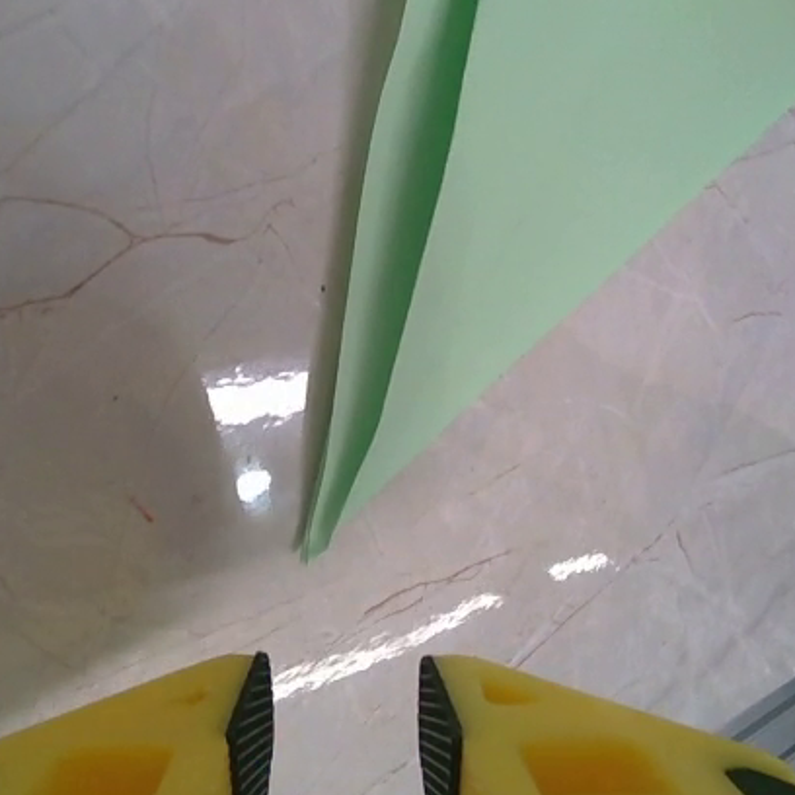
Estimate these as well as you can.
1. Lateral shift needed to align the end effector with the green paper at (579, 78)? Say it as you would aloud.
three centimetres to the right
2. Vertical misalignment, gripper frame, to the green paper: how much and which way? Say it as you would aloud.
seven centimetres up
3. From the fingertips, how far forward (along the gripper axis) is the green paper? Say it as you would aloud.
five centimetres
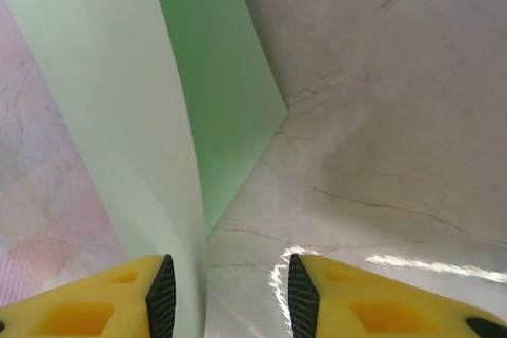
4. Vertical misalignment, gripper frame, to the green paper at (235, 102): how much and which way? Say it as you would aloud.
three centimetres up
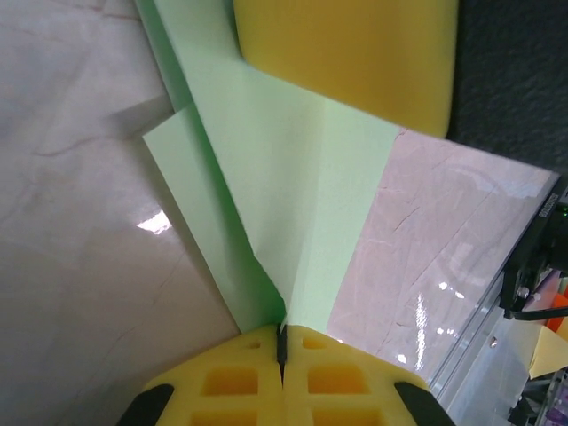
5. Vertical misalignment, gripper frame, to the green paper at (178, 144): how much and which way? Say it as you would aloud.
six centimetres up
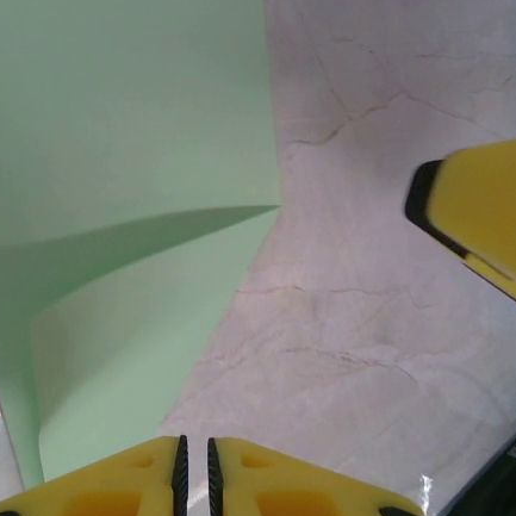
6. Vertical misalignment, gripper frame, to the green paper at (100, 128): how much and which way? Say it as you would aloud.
six centimetres up
